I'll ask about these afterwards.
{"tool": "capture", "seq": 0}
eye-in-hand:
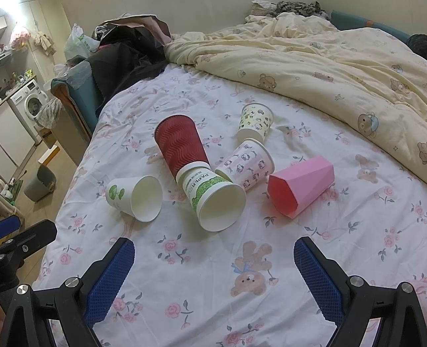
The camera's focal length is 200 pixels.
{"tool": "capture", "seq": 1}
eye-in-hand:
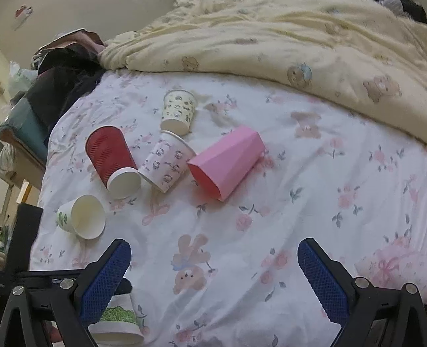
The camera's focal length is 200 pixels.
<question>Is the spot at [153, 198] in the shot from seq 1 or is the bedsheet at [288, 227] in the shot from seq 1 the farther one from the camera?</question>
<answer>The spot at [153, 198] in the shot from seq 1</answer>
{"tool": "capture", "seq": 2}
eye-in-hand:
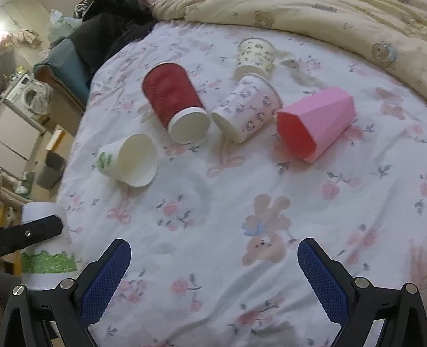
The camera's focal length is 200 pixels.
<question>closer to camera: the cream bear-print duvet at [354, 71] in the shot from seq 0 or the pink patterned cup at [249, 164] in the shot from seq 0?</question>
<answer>The pink patterned cup</answer>
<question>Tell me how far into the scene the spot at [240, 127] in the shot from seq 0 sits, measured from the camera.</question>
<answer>About 378 mm</answer>
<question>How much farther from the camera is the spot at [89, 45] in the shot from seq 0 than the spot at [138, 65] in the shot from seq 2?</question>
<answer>390 mm</answer>
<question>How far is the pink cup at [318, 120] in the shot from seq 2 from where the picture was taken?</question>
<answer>About 186 mm</answer>
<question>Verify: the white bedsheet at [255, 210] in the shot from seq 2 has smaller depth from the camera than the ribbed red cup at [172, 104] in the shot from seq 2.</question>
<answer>Yes</answer>
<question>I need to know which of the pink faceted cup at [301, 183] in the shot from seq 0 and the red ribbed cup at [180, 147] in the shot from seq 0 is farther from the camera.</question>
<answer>The red ribbed cup</answer>
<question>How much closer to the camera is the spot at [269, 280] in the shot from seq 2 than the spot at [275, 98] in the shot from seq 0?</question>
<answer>322 mm</answer>
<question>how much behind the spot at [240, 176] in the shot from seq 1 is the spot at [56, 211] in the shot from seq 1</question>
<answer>About 89 mm</answer>
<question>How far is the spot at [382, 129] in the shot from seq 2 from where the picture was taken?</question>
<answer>About 195 mm</answer>
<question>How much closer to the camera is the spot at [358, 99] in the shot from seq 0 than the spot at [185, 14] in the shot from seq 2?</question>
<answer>246 mm</answer>
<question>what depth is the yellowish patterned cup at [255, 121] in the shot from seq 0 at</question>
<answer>About 371 mm</answer>
